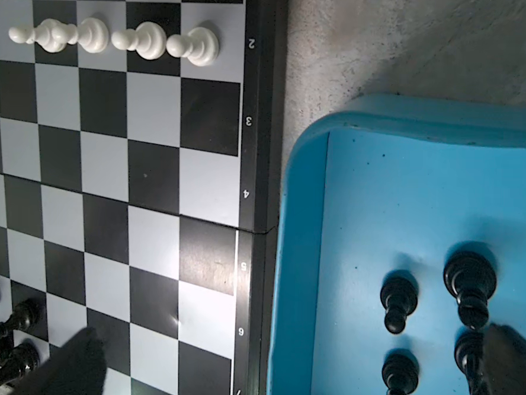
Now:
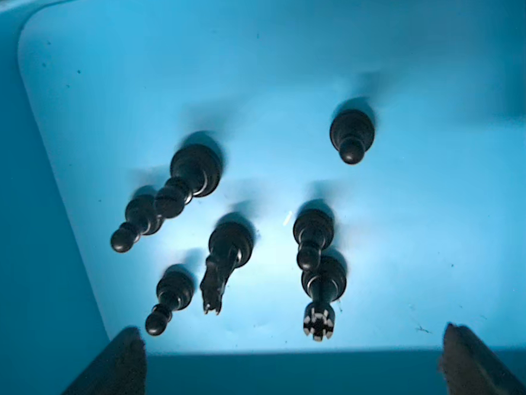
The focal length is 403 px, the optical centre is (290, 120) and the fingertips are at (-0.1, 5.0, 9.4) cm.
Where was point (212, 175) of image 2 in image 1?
[489, 288]
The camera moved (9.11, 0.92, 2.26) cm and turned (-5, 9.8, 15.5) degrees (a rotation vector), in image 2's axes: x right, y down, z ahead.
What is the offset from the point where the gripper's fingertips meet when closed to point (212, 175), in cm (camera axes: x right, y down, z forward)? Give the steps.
In image 1: (489, 288)
Lens distortion: small
Corrected for the turn = (489, 288) rotated by (5, -9.8, -15.5) degrees = (435, 194)
Shift in x = 435 − 212 = 223 px
Pixels from centre = 435 − 290 = 145 px
Depth = (focal length × move right − pixels from centre × move ahead) ÷ shift = (403 × 9.11 − 145 × 2.26) ÷ 223 = (3671.33 − 327.7) ÷ 223 = 3343.63 ÷ 223 = 15.0 cm
Right of the camera = (x − centre x) × depth ÷ focal length = (212 − 290) × 15.0 ÷ 403 = -2.9 cm
Down from the camera = (y − centre y) × depth ÷ focal length = (175 − 120) × 15.0 ÷ 403 = 2.0 cm
Offset = (right, down, depth) − fingertips = (-2.9, 2.0, 15.0) − (-0.1, 5.0, 9.4) = (-2.8, -3.0, 5.6) cm
Between the fingers? no
